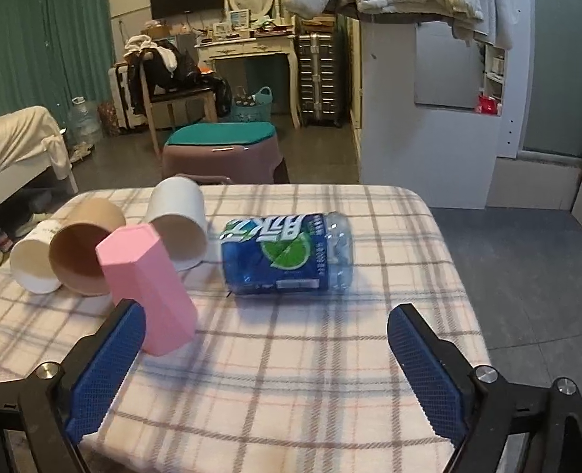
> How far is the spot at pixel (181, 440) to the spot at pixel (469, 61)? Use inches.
Approx. 58.8 in
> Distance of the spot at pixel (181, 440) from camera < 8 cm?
No
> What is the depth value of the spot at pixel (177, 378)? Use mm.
Approx. 225 mm
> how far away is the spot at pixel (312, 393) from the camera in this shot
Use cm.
Approx. 21.5 cm
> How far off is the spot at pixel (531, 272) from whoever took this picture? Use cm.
Approx. 96.8 cm
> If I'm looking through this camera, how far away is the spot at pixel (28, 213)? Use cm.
Approx. 144.4 cm
